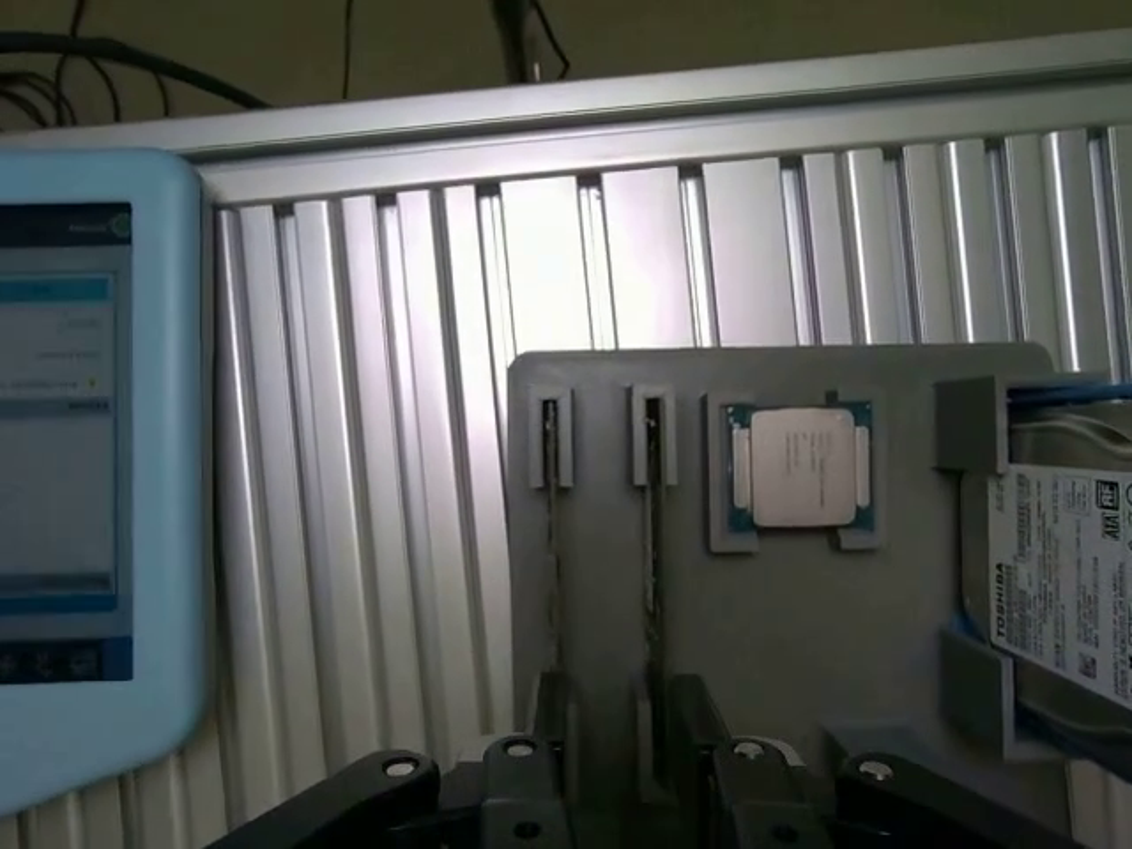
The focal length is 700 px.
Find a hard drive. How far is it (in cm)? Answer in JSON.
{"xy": [1065, 593], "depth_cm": 20.1}
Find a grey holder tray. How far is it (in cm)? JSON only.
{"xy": [830, 639], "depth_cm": 26.1}
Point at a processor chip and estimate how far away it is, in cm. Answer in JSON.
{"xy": [793, 467], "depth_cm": 24.9}
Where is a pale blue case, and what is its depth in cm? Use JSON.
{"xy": [172, 460], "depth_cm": 23.7}
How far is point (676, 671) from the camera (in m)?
0.261
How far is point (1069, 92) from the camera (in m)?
0.274
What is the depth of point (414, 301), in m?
0.274
